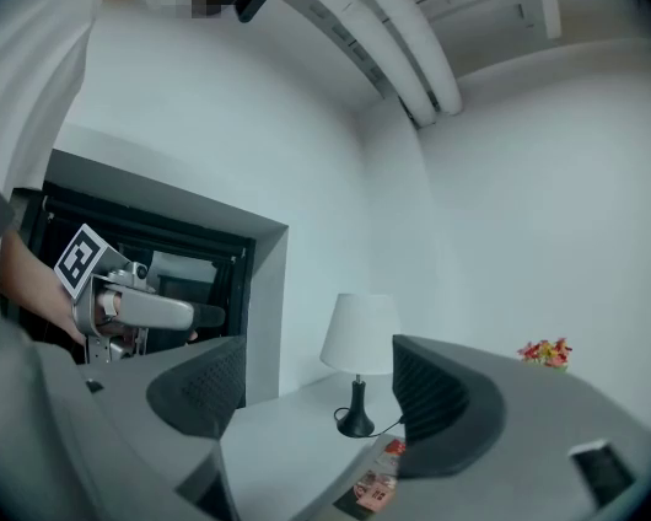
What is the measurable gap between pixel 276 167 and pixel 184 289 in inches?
24.14

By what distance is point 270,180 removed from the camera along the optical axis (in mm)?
634

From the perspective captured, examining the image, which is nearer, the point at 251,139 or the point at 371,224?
the point at 251,139

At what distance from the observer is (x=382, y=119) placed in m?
1.168

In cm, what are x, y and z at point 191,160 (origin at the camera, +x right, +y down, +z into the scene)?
(-39.5, -28.8, 42.0)

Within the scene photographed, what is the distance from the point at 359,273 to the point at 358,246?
14.9 cm

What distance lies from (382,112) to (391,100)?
0.454ft

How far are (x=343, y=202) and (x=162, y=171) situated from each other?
2.667 feet

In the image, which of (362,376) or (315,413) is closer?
(315,413)

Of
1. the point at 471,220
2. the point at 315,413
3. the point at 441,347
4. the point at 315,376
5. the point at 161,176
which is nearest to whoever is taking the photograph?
the point at 441,347

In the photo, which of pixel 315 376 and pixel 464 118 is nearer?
pixel 315 376

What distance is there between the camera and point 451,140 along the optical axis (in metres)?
0.986

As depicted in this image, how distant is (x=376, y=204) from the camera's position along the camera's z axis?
3.717 ft

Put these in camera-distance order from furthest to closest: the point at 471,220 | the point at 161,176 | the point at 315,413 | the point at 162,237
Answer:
the point at 471,220 → the point at 162,237 → the point at 315,413 → the point at 161,176

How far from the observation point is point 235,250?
740 millimetres

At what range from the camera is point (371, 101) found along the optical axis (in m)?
1.189

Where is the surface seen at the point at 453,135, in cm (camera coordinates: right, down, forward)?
(90.2, -84.3, 97.2)

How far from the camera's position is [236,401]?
74 mm

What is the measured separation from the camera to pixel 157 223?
0.507 m

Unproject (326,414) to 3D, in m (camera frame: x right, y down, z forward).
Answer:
(0.005, 0.449, 0.458)

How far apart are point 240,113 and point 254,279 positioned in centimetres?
68.9

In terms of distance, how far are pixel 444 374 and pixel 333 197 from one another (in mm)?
927

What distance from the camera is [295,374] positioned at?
615 millimetres
